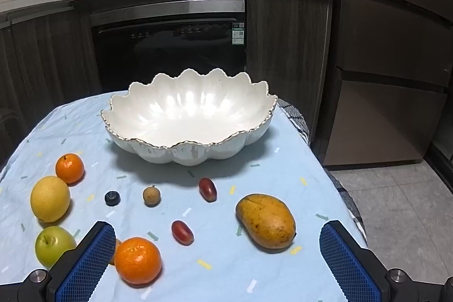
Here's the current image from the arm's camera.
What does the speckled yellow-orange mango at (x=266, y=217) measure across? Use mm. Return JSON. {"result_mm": 47}
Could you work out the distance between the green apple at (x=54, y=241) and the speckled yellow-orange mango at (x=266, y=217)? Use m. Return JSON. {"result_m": 0.212}
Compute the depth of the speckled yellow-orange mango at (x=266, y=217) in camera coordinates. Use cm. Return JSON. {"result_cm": 23.1}
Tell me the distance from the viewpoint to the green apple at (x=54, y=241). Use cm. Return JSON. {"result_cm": 19.1}
